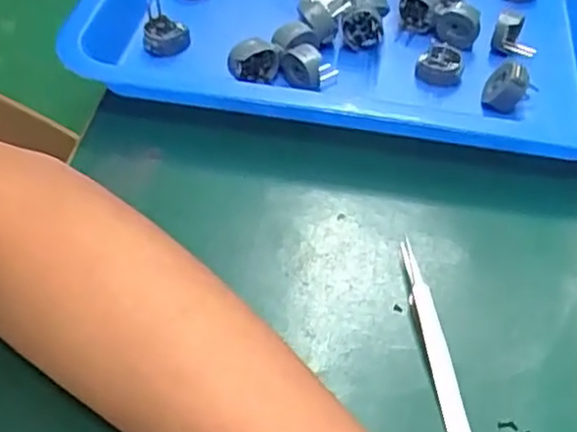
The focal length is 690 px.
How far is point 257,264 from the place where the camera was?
1.077ft

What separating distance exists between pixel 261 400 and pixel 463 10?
1.035 feet

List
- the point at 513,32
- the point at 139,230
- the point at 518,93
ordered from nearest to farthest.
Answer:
the point at 139,230 → the point at 518,93 → the point at 513,32

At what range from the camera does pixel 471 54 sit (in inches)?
17.84

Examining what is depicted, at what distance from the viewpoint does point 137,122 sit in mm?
401

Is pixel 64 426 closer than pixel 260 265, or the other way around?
pixel 64 426

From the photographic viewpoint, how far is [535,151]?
0.393m

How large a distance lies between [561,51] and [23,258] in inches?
14.68

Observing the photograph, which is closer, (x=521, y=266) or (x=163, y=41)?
(x=521, y=266)

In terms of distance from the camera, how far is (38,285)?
0.806 ft

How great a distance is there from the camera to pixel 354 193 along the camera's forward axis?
37.1 cm

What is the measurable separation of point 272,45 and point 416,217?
0.138 m

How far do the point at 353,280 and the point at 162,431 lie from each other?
123mm

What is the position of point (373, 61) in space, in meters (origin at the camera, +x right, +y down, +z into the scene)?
(0.056, -0.101, 0.453)

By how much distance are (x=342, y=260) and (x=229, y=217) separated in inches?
2.38

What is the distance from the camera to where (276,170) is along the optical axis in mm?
383

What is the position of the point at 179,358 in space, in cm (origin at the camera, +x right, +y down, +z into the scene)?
(-3.6, 4.8, 23.3)

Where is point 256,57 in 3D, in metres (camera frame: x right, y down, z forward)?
(-0.018, -0.093, 0.410)

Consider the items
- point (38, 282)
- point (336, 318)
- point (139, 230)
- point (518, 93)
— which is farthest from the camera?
point (518, 93)

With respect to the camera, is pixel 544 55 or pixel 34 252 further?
pixel 544 55

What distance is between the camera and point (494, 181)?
0.379 m

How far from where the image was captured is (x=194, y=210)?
35.5 cm

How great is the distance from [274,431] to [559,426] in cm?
12.8
